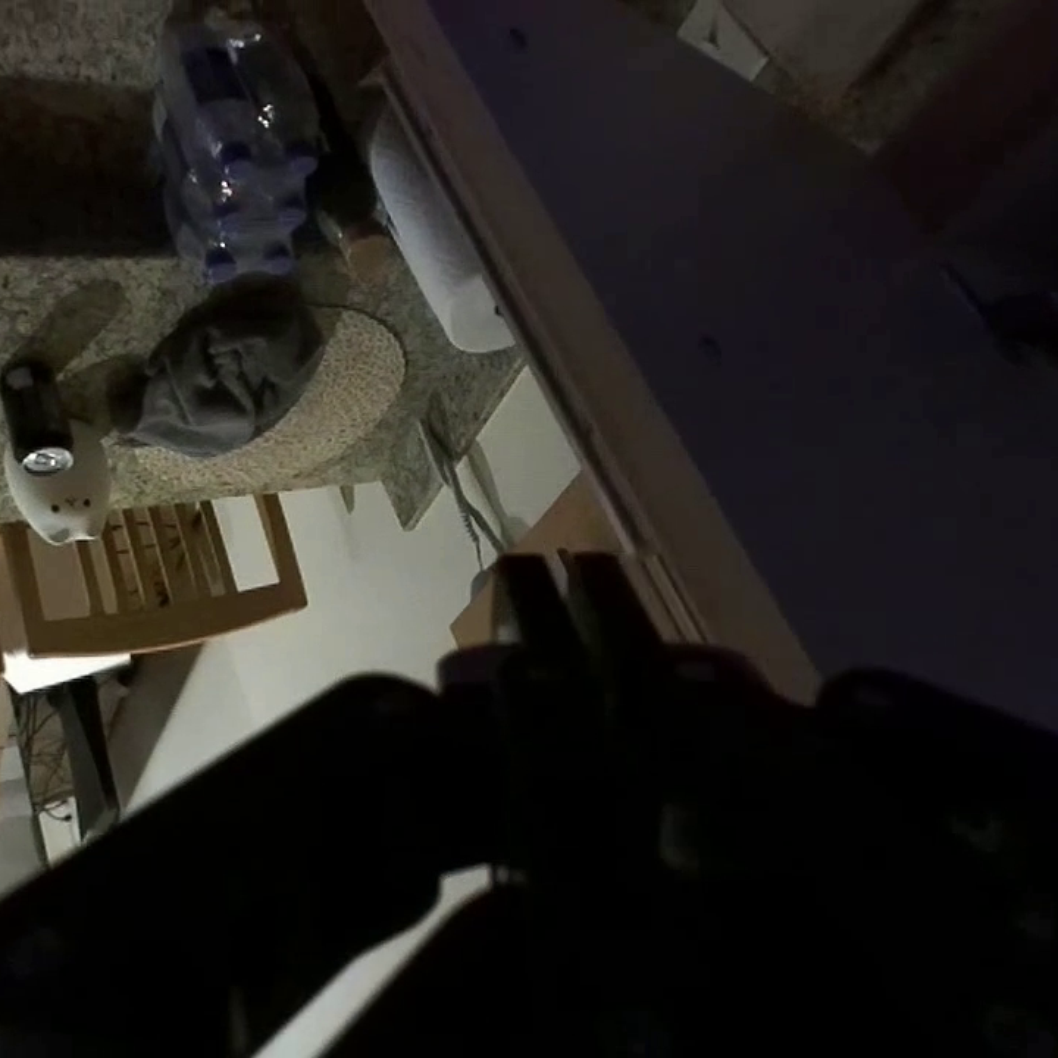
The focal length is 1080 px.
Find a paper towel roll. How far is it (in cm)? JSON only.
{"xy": [469, 332], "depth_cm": 115.5}
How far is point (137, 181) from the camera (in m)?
1.139
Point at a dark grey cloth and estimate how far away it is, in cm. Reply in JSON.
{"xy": [228, 369], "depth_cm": 121.3}
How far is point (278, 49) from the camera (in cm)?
103.0
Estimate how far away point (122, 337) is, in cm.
119.3
